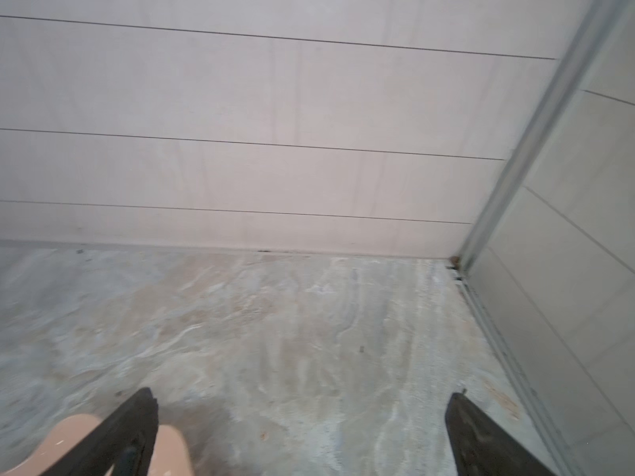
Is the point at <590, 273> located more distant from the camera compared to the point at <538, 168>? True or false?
False.
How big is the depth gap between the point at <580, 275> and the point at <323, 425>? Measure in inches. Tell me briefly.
Depth difference is 2.0 inches.
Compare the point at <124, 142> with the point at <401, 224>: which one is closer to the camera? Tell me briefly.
The point at <124, 142> is closer.
